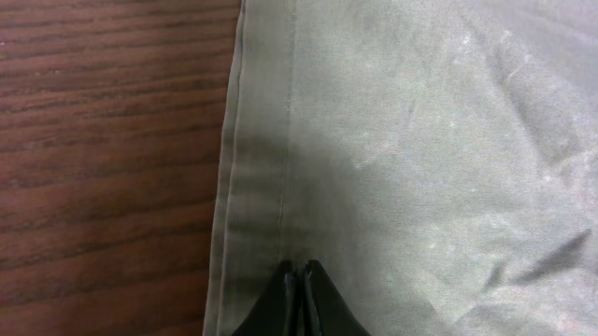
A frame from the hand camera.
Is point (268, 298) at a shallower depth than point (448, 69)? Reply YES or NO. YES
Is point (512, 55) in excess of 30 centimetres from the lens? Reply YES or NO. NO
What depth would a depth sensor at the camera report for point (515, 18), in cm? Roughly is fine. 15
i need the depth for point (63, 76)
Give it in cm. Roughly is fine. 10
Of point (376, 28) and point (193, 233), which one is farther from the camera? point (376, 28)
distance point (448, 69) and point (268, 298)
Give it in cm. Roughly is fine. 12
